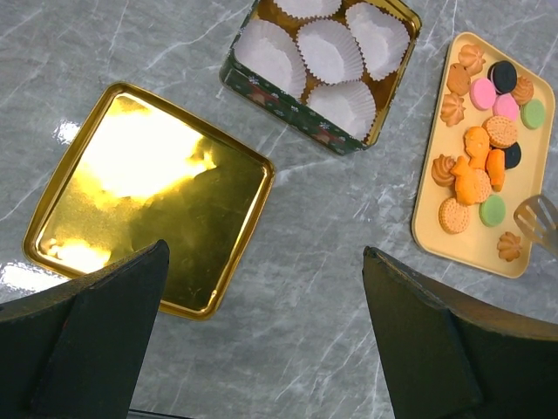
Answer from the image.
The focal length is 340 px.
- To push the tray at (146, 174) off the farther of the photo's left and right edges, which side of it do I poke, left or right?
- left
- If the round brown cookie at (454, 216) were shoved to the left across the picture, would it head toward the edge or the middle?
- the middle
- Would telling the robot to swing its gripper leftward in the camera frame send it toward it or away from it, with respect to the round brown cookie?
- away from it
